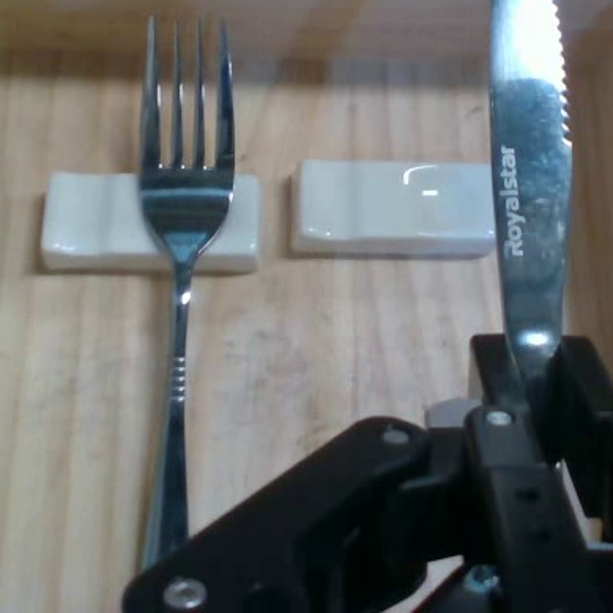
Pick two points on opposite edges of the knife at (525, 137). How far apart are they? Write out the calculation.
True size ≈ 1.4 cm
Edge pixels: (490, 138), (566, 137)
Size in the image = √((566 − 490)² + (138 − 137)²) = 76 px
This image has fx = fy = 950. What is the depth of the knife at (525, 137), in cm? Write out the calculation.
Distance from the camera = focal length × true size ÷ size in the image = 950 × 1.4 ÷ 76 = 17.5 cm
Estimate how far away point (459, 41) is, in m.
0.373
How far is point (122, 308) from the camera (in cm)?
33.7
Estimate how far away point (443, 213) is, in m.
0.345
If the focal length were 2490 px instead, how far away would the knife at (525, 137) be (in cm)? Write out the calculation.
Distance from the camera = focal length × true size ÷ size in the image = 2490 × 1.4 ÷ 76 = 45.9 cm
